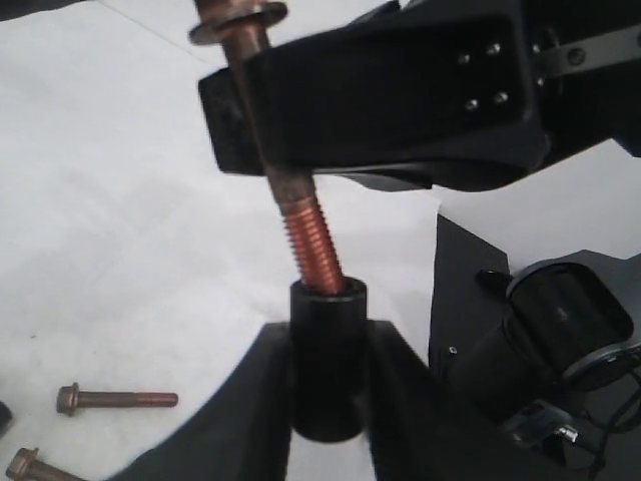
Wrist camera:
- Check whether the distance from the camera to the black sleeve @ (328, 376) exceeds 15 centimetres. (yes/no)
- no
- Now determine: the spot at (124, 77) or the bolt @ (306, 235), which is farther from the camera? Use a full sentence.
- Of the spot at (124, 77) and the bolt @ (306, 235), the more distant from the viewpoint is the spot at (124, 77).
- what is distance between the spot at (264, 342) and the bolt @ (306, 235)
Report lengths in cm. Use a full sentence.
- The spot at (264, 342) and the bolt @ (306, 235) sit about 2.4 centimetres from each other.
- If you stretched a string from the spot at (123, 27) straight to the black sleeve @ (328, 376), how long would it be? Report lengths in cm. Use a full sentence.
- The distance separating the spot at (123, 27) and the black sleeve @ (328, 376) is roughly 65.2 centimetres.
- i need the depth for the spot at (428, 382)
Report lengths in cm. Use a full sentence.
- From where the picture was taken, the spot at (428, 382) is about 8.7 centimetres away.
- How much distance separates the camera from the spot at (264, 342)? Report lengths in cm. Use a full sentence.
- The distance from the camera to the spot at (264, 342) is 10.3 centimetres.
